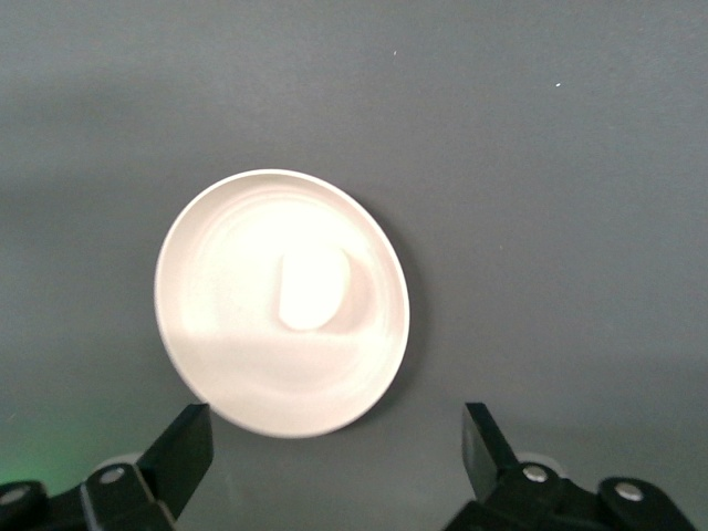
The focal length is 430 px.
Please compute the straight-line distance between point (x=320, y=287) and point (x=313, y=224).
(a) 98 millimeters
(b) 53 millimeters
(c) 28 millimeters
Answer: (b)
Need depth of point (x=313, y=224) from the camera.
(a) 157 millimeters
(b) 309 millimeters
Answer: (b)
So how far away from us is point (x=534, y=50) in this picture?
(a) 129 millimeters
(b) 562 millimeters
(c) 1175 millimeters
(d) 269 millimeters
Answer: (d)
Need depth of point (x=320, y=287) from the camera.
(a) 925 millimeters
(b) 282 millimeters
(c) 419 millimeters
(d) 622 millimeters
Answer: (b)
